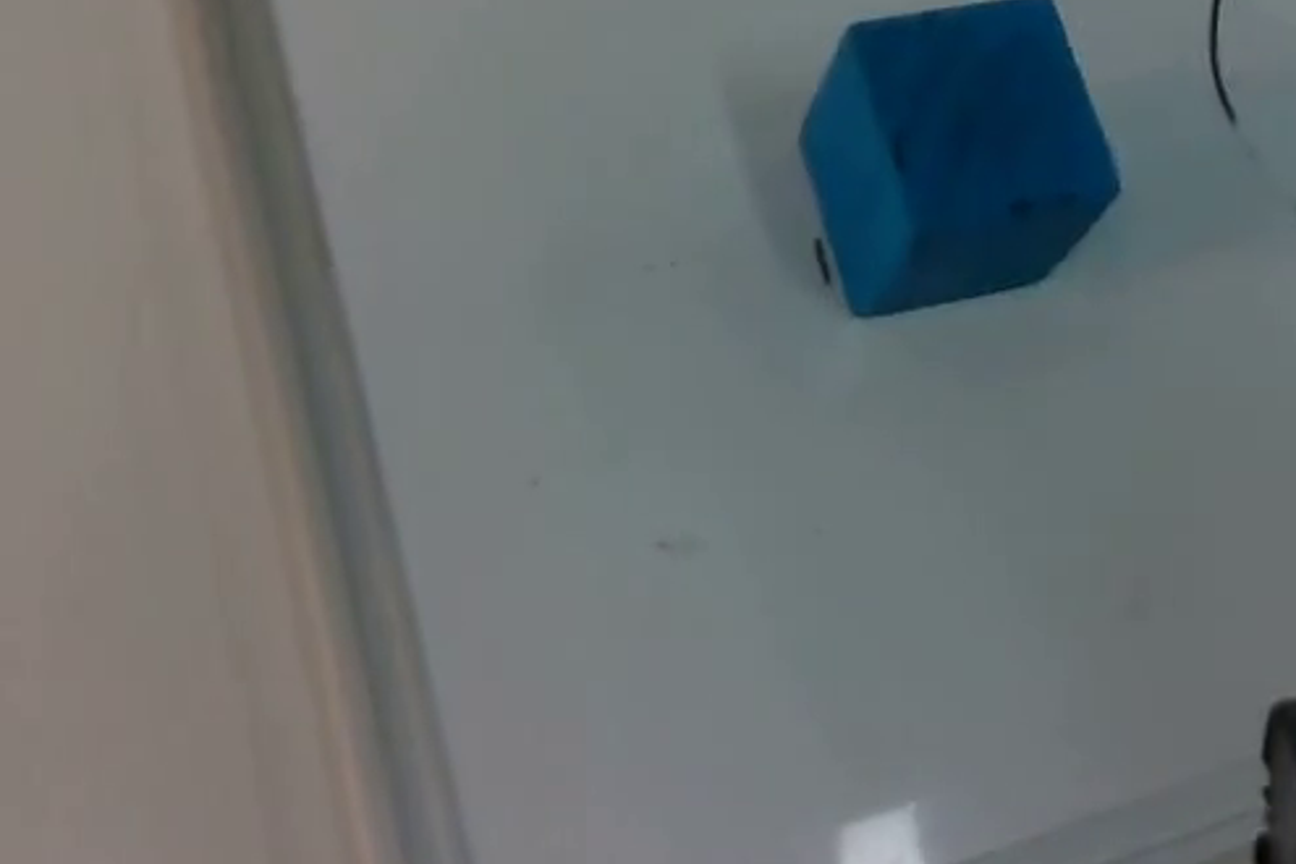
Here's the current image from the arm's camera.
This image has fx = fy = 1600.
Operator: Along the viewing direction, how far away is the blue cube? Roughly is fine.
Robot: approximately 33 centimetres
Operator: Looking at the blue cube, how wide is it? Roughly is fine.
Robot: approximately 7 centimetres
